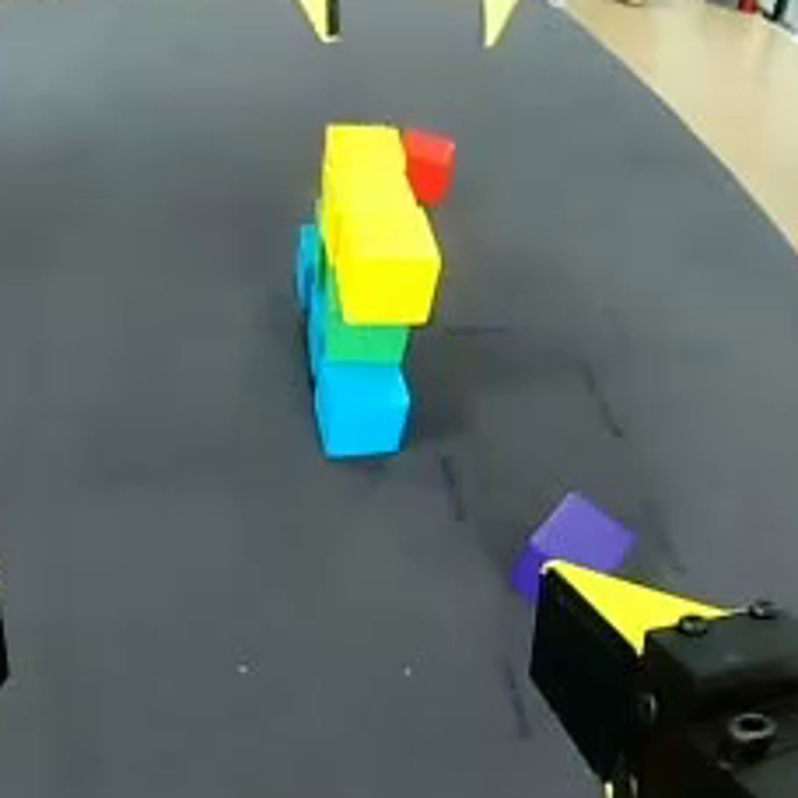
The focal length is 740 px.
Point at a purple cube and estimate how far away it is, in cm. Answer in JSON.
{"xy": [579, 533], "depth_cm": 23.2}
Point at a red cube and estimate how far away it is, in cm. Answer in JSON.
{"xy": [425, 148], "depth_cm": 41.8}
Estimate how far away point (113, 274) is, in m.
0.369
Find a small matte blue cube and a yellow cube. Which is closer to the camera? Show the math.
Small matte blue cube: pixel (362, 400), depth ≈ 27.6 cm
Yellow cube: pixel (386, 243), depth ≈ 24.8 cm
Compare the depths: 24.8 < 27.6
Closer to the camera: yellow cube
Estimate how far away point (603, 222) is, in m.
0.426
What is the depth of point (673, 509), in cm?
27.4
